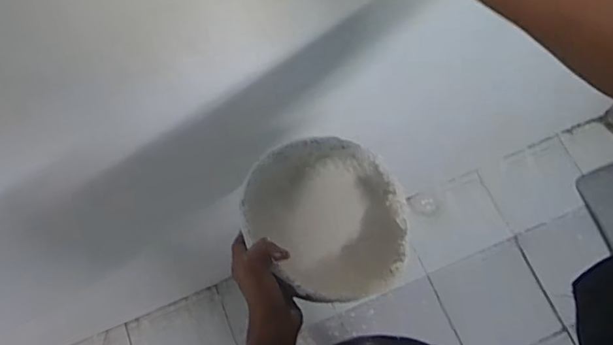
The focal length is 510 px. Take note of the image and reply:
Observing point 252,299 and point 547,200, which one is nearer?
point 252,299

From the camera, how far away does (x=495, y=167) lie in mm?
1589

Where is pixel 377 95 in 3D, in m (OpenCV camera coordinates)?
(0.217, -0.235, 1.560)

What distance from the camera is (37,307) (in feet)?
4.44

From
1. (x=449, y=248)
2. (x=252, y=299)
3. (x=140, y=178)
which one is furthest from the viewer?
(x=449, y=248)

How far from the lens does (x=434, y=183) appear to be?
1.58 metres

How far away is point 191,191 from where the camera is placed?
1.43 metres

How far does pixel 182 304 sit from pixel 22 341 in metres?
0.42

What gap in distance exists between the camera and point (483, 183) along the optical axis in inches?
62.24

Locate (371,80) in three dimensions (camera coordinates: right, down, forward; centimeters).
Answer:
(19.7, -27.9, 154.8)

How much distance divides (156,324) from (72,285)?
0.25m

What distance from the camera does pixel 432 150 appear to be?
158.3 cm

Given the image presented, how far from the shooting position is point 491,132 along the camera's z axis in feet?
5.25

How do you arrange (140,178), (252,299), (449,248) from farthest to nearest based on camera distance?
(449,248)
(140,178)
(252,299)

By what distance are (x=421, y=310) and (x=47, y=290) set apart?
1.03 meters

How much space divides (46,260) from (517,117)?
142.0 centimetres

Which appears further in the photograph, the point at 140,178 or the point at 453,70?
the point at 453,70

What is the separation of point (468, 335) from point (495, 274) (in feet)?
0.66

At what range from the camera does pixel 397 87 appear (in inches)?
61.78

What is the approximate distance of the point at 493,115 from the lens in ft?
5.25

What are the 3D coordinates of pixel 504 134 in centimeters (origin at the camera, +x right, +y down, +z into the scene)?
(62.2, -11.8, 160.0)

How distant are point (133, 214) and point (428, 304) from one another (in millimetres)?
873
